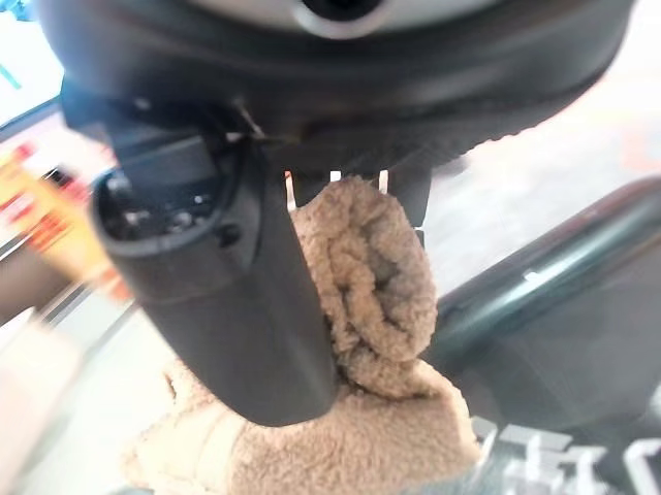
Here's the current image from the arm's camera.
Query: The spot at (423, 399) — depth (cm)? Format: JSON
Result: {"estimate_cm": 9.2}
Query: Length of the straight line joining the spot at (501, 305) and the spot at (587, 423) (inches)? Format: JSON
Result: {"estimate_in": 2.2}
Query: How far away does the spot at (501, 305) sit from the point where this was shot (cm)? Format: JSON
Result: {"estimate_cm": 14.6}
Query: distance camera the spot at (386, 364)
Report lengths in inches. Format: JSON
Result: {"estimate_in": 3.5}
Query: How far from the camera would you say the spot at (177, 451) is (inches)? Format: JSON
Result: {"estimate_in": 4.1}
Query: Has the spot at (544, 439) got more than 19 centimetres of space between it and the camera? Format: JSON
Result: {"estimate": false}
